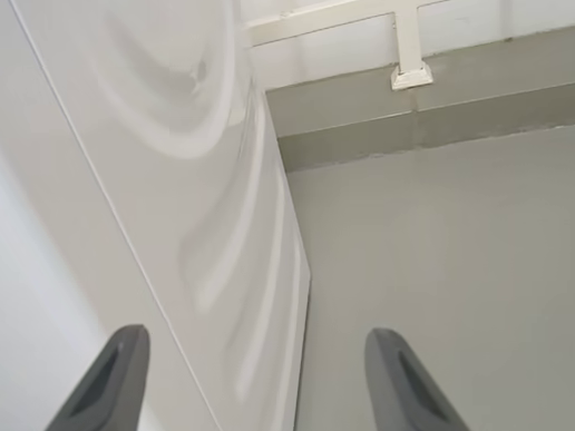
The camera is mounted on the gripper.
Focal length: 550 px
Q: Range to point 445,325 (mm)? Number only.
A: 531
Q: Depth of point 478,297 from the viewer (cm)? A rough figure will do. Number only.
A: 55
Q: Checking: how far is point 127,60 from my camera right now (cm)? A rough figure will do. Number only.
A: 25
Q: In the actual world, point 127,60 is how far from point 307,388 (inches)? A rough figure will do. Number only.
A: 14
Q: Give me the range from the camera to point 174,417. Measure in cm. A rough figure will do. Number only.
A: 25
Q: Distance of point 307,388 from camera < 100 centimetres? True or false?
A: True
